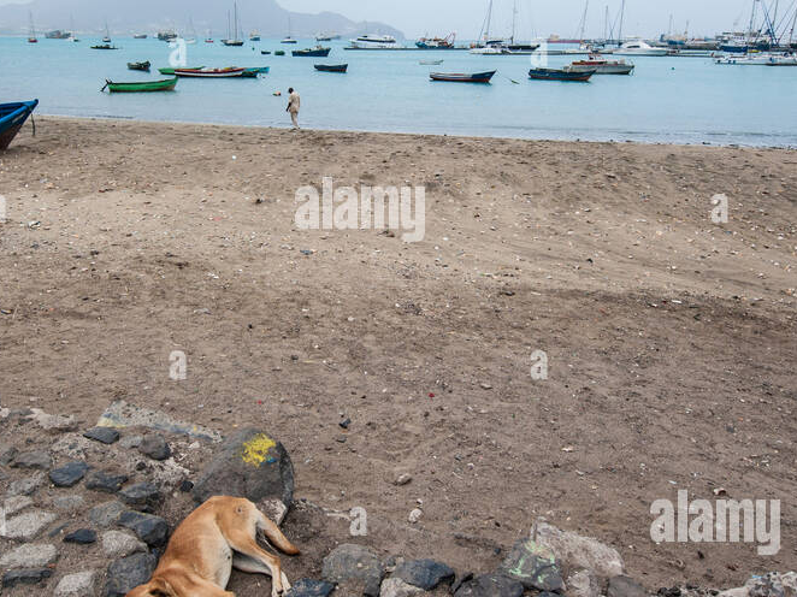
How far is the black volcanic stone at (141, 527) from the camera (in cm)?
419.9
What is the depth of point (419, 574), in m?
3.884
